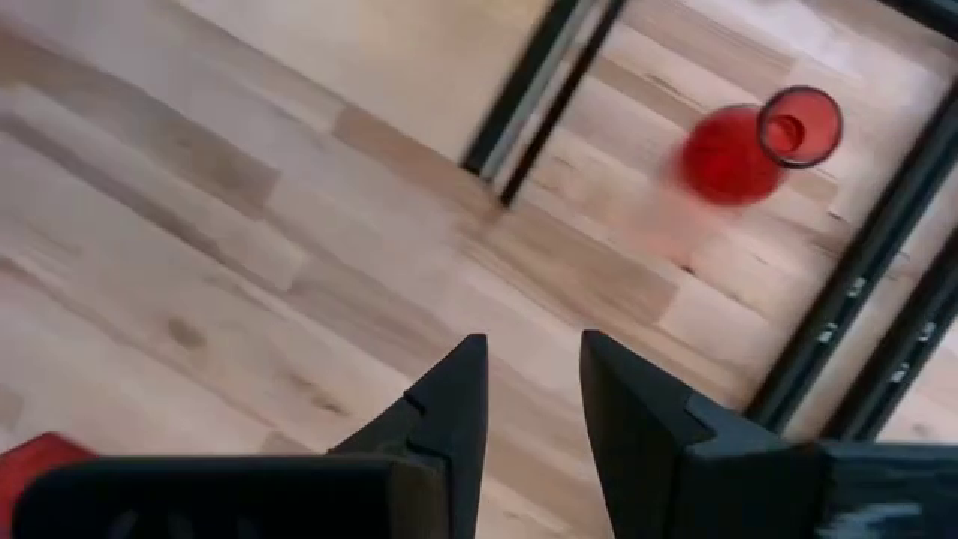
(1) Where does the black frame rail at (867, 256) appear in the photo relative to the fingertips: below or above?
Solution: above
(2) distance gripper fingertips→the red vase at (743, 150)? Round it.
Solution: around 0.25m
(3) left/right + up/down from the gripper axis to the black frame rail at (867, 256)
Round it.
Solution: 0.25m to the right; 0.05m down
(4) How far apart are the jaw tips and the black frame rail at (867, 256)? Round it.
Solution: around 0.34m
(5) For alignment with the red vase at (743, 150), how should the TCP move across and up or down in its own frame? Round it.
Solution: 0.14m to the right; 0.02m up
